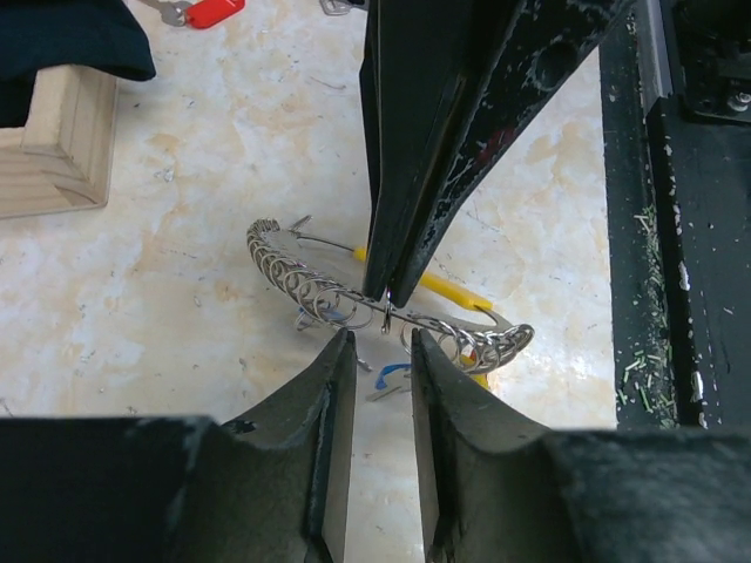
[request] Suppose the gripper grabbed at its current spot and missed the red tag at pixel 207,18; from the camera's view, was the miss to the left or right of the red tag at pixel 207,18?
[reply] Right
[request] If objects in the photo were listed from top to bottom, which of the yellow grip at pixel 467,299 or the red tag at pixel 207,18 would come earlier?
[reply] The red tag
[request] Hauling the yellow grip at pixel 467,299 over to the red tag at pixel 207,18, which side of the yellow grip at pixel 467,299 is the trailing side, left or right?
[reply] Right
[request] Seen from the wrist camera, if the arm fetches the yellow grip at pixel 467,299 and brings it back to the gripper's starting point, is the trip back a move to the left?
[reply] Yes
